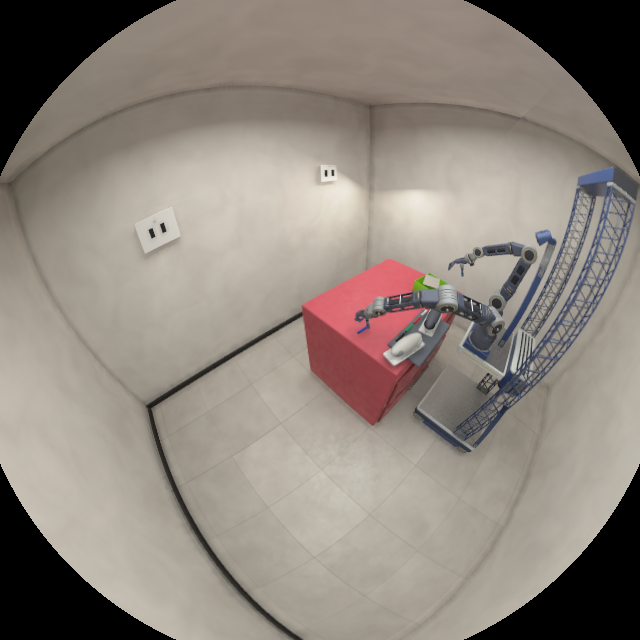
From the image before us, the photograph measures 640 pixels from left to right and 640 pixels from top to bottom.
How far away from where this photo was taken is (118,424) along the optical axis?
37.48 inches

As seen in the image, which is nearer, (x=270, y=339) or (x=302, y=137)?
(x=302, y=137)

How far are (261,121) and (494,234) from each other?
227.5 centimetres

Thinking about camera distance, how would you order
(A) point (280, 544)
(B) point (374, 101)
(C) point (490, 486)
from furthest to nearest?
(B) point (374, 101) → (C) point (490, 486) → (A) point (280, 544)

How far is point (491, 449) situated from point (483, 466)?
0.594 feet

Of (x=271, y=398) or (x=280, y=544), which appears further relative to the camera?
(x=271, y=398)

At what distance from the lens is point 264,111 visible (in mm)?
1050

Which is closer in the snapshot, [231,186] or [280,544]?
[280,544]

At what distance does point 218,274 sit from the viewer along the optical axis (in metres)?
1.63

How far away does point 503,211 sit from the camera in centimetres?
122.4

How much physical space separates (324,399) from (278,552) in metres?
1.33

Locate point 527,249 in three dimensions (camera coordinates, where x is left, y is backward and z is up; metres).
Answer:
(-1.054, -0.659, 0.358)

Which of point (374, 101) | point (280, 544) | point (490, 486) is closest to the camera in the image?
point (280, 544)

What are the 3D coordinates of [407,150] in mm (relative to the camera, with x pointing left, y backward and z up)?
(-931, -1603, 1803)

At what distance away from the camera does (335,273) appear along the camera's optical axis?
2.66m

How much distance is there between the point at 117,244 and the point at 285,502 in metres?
2.15

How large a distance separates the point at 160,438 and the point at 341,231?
294.2 centimetres

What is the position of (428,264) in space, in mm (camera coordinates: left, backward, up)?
(-1278, -2208, 654)

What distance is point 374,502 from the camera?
1.05 metres

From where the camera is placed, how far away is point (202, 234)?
1361 millimetres

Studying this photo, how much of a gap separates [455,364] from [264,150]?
8.751 ft

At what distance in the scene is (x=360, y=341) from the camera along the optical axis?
1.15 metres

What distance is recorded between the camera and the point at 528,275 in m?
1.28
